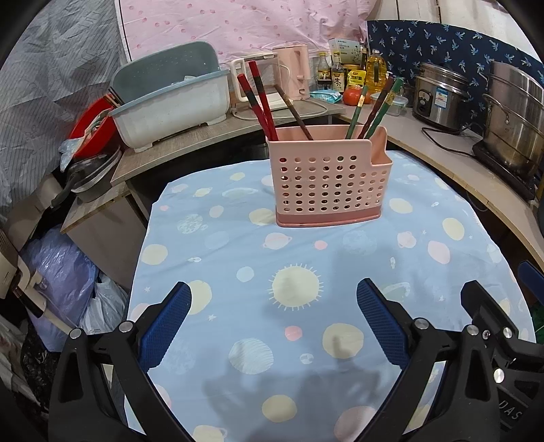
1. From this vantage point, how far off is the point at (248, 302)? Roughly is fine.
Roughly 10 inches.
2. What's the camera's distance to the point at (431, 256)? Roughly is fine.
Depth: 10 inches.
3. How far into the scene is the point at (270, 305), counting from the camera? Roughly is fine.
Looks like 10 inches.
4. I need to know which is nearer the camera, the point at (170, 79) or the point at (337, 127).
The point at (337, 127) is the nearer one.
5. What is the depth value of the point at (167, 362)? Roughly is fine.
About 8 inches from the camera.
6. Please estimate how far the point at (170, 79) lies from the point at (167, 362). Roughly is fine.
Just about 35 inches.
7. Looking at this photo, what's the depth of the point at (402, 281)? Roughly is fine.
Maybe 10 inches.
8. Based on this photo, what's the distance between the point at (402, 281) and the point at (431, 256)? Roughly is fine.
roughly 3 inches
